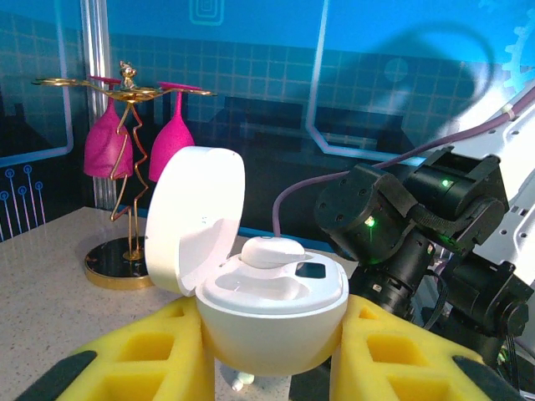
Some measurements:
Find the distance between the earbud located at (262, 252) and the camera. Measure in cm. Relative to the camera, the earbud located at (262, 252) sits at a depth of 9 cm.
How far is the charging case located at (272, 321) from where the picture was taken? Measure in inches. The charging case located at (272, 321) appears at a camera distance of 3 in.
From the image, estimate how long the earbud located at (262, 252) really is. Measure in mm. Lengthwise, the earbud located at (262, 252) comes in at around 18 mm.
